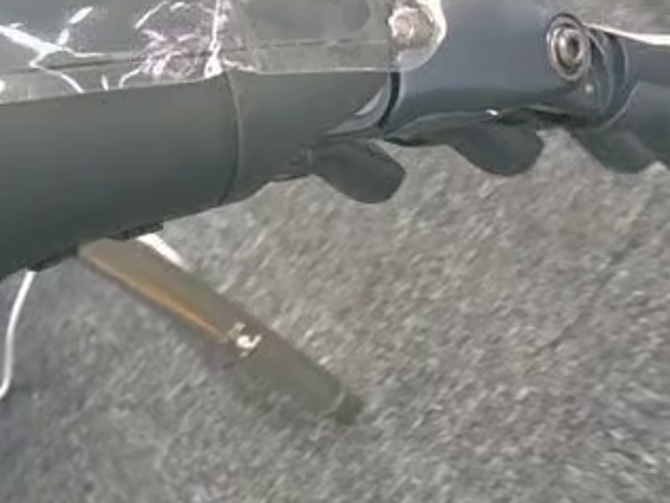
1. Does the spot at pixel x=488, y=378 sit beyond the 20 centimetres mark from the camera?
Yes
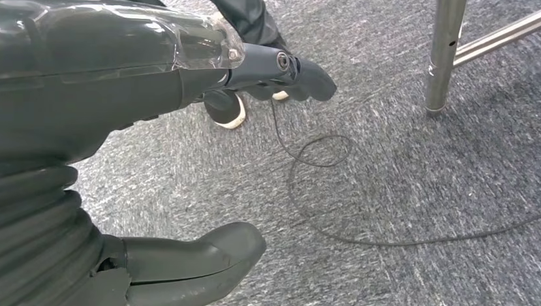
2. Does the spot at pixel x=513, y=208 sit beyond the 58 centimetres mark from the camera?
No
